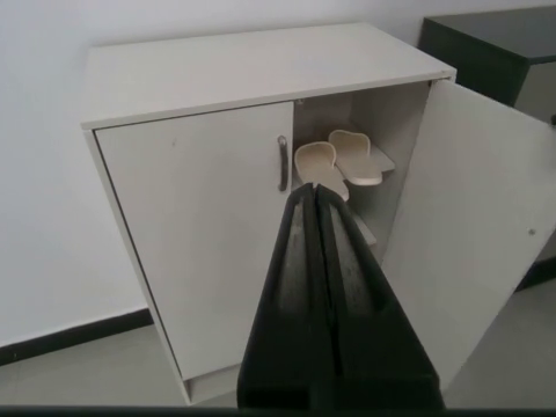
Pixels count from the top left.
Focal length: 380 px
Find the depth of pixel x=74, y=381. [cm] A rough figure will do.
Close to 104 cm.
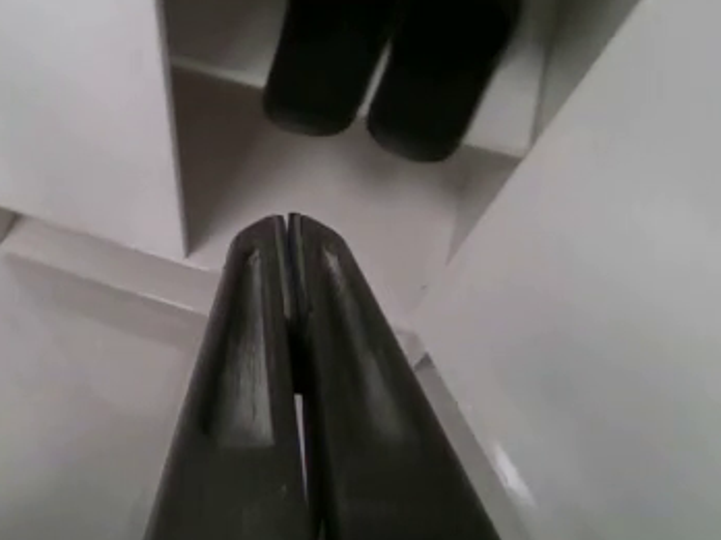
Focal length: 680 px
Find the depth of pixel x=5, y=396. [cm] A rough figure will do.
Close to 82 cm.
